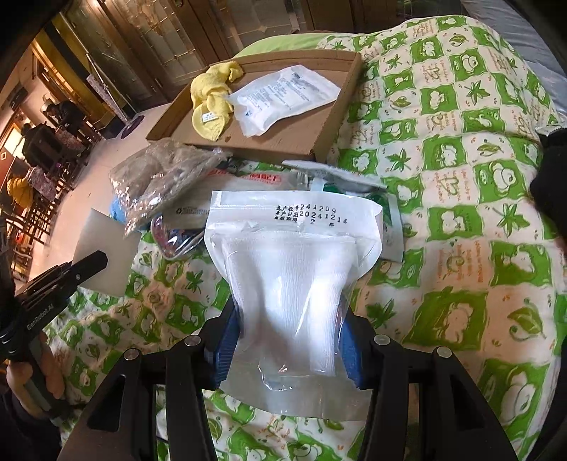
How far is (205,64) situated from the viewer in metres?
0.99

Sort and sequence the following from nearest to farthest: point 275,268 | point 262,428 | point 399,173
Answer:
1. point 275,268
2. point 262,428
3. point 399,173

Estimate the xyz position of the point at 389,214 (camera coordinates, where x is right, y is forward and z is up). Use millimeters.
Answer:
(86, 177, 24)

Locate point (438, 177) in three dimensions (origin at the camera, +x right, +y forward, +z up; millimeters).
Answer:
(125, 149, 54)

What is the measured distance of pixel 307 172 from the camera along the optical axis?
7.69 inches

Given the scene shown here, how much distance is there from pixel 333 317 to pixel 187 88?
16.90 inches

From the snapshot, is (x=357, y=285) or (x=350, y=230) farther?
(x=357, y=285)

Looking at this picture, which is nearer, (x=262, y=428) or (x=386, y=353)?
(x=386, y=353)

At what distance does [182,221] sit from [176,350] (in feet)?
0.47

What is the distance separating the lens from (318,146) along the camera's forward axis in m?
0.19

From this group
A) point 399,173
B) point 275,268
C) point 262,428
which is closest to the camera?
point 275,268

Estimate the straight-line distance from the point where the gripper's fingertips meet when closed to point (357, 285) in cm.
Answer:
6.2

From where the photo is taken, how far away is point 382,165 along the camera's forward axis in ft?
0.65

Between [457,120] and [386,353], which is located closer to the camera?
[386,353]

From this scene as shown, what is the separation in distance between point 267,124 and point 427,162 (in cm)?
17.9

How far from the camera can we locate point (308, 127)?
230 mm

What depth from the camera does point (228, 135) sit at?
26.3 cm

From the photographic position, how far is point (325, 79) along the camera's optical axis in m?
0.23

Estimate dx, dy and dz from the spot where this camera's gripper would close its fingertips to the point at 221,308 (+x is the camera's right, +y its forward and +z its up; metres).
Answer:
(-0.066, 0.066, -0.026)

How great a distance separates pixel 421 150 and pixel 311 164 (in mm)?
108

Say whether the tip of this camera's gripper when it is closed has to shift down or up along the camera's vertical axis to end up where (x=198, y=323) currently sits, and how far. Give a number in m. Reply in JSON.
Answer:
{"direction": "down", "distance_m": 0.043}

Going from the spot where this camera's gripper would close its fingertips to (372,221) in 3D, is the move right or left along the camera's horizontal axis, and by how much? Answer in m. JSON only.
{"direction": "right", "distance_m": 0.039}

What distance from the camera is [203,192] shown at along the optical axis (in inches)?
7.15

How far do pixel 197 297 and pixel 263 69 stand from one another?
14.31 inches

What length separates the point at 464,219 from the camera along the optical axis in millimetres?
121

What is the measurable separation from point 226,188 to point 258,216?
0.293 feet

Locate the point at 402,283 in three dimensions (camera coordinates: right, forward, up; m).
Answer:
(0.079, 0.138, -0.029)
